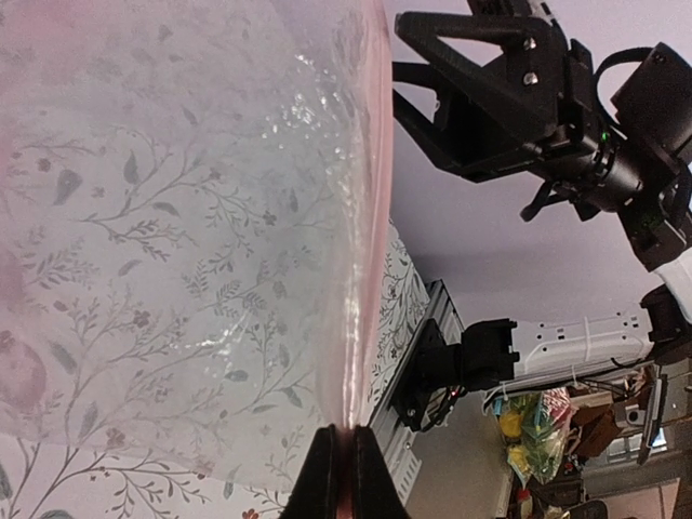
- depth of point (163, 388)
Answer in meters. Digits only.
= 0.236
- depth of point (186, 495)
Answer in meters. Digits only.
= 0.215
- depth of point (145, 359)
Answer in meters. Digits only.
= 0.233
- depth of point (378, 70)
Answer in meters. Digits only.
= 0.125
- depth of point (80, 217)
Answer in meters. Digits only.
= 0.221
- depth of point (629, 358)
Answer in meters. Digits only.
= 0.358
